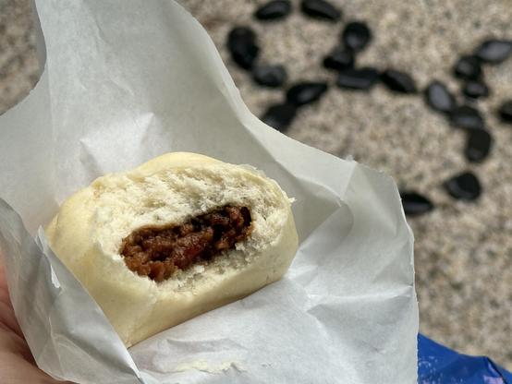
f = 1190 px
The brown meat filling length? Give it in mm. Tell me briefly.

The estimated length of the brown meat filling is 44mm.

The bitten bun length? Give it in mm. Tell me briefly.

The estimated length of the bitten bun is 78mm.

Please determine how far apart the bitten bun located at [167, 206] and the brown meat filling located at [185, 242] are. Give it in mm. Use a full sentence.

The distance of the bitten bun located at [167, 206] from the brown meat filling located at [185, 242] is about 13mm.

